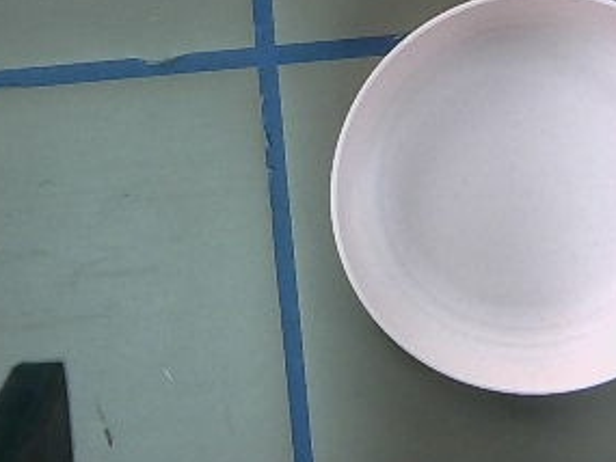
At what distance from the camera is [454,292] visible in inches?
20.27

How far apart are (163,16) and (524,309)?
0.23 metres

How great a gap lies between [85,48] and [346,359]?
208mm

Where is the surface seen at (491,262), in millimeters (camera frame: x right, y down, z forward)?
(92, 15, 513)

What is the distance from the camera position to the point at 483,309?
1.696ft

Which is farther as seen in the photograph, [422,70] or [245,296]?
[245,296]

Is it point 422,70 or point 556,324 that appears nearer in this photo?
point 422,70

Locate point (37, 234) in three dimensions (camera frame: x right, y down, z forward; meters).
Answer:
(-0.139, 0.001, 0.520)

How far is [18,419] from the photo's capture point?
12.9cm

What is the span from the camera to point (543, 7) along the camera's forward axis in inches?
18.43

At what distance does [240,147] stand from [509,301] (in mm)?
156

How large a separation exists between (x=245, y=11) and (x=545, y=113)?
0.16 metres

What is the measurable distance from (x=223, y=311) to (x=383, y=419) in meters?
0.10

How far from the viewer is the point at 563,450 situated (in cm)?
54.1

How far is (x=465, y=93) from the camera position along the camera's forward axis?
494 mm

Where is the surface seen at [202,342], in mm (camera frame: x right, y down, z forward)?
(-55, 57, 532)

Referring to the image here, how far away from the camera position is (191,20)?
49.3 cm

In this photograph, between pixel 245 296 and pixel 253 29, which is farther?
pixel 245 296

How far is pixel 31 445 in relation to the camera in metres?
0.13

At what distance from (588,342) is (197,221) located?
205 millimetres

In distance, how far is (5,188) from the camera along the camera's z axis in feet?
1.69
